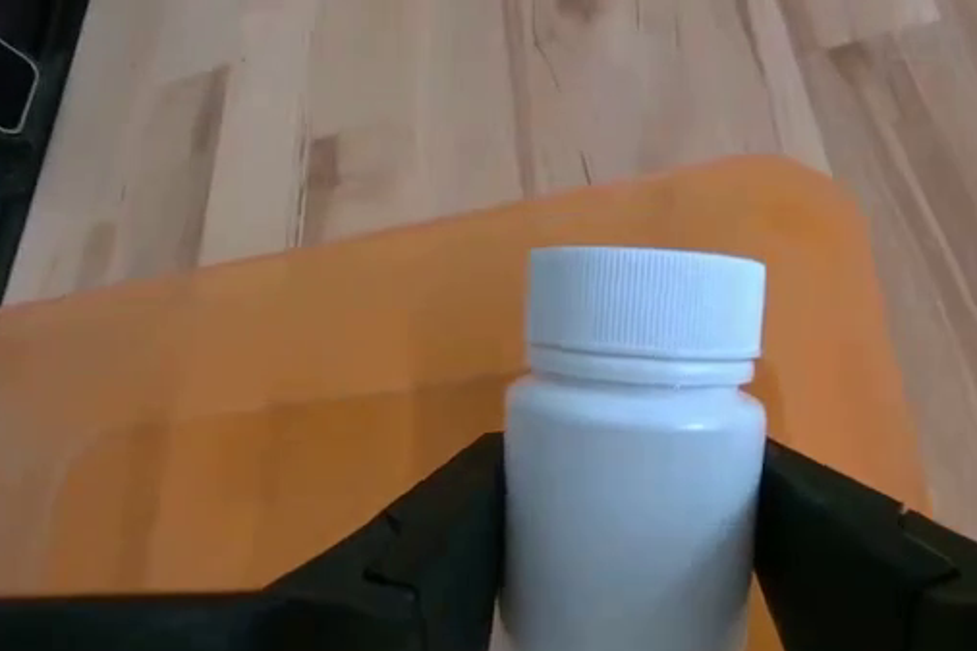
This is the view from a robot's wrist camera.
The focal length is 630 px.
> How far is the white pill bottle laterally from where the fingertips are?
left: 0.3 centimetres
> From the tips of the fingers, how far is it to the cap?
3.8 centimetres
